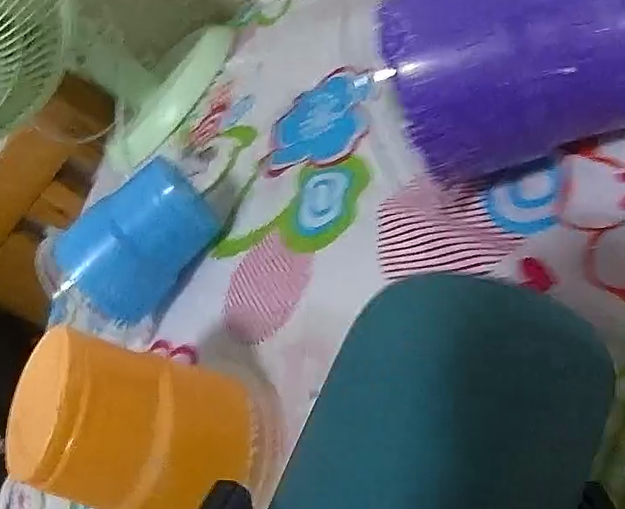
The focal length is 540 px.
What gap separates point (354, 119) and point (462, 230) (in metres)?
0.104

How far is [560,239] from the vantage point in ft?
0.479

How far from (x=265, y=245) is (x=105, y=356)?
0.107 m

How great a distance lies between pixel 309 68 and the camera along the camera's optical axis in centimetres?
32.5

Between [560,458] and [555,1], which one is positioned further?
[555,1]

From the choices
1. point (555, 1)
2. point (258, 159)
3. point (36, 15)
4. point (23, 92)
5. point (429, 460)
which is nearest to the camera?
point (429, 460)

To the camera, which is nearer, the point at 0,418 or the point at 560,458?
the point at 560,458

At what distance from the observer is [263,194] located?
0.900ft

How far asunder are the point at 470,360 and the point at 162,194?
0.198 meters

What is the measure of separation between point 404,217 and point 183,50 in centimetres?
39.0

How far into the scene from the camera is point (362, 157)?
23.3cm

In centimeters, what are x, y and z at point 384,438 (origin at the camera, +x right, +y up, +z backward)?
(1.2, -3.1, -8.5)

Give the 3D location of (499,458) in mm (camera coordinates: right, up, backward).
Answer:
(30, -33, -79)

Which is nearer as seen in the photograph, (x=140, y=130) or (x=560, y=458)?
(x=560, y=458)

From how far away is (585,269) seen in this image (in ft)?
0.446

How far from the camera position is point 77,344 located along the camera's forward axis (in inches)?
5.92

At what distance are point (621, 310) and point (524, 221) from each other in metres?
0.046

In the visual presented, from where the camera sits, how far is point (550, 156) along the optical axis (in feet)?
0.539

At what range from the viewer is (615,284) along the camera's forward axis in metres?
0.127

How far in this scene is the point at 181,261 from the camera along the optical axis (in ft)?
0.887

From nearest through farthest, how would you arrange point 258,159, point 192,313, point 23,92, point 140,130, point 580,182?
point 580,182 → point 192,313 → point 258,159 → point 23,92 → point 140,130

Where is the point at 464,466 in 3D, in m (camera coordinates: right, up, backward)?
(0.024, -0.034, -0.078)

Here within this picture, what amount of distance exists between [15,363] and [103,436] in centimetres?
89.7
